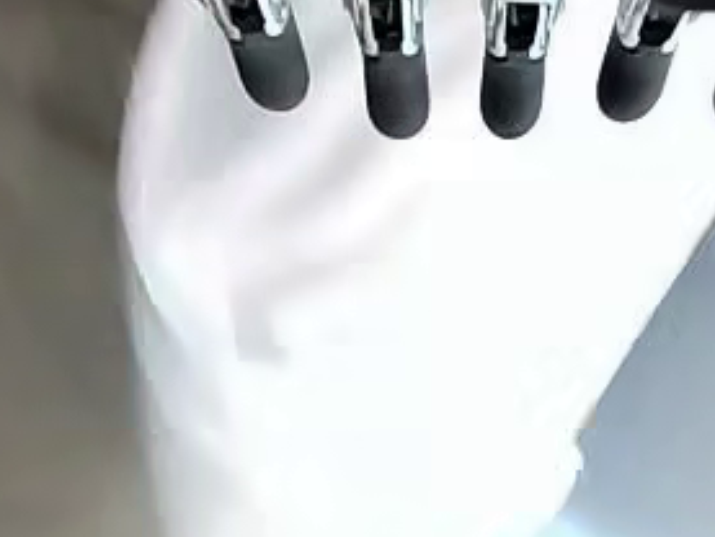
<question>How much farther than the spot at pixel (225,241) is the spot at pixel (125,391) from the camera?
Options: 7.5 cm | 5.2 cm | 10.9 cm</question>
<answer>7.5 cm</answer>
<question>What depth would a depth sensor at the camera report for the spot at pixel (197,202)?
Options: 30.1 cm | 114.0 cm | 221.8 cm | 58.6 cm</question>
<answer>30.1 cm</answer>
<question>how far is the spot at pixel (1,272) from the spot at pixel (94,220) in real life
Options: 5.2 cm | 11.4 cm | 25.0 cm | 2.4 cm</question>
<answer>5.2 cm</answer>
